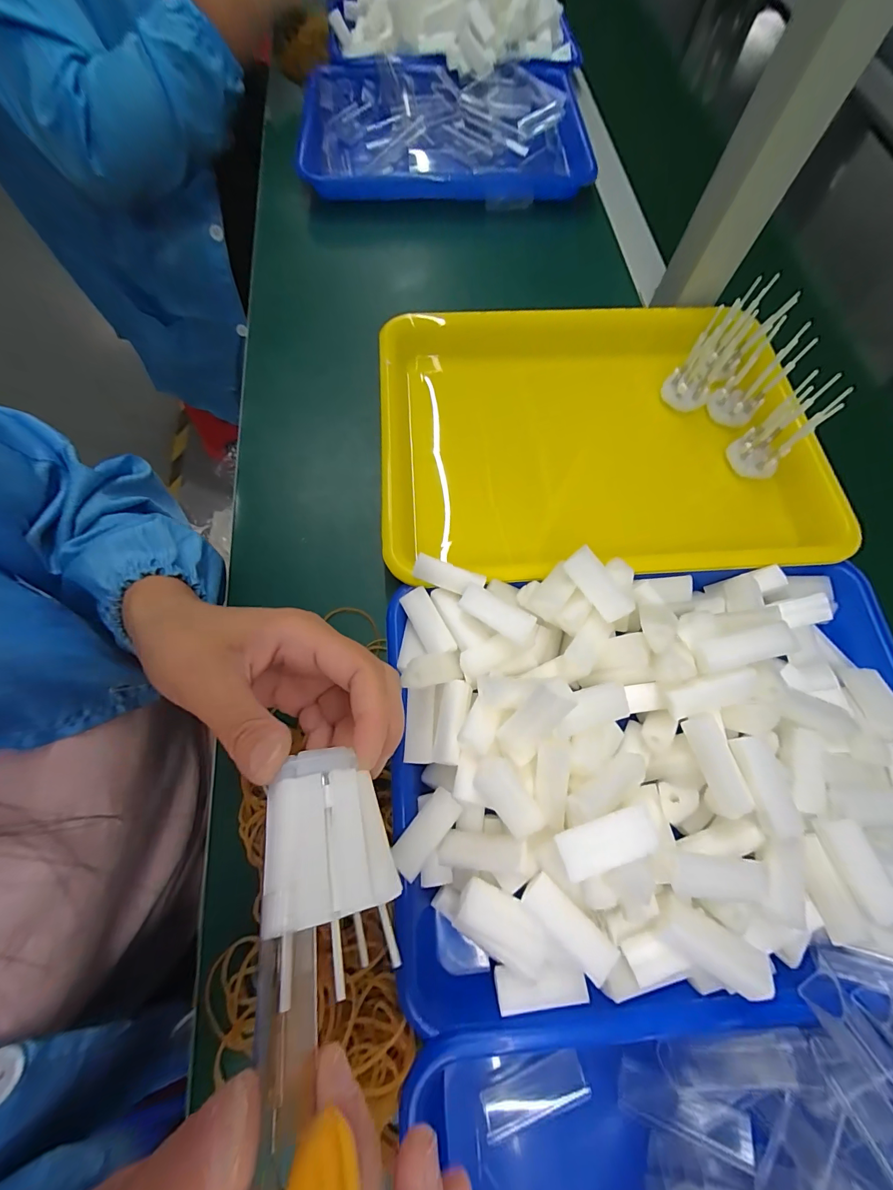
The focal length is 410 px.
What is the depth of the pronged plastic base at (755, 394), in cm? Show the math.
Edge pixels: (711, 418), (817, 337)
Physical size ≈ 10.6 cm
Apparent size = √((817 − 711)² + (418 − 337)²) = 133 px
Distance from the camera = focal length × physical size ÷ apparent size = 410 × 10.6 ÷ 133 = 32.7 cm
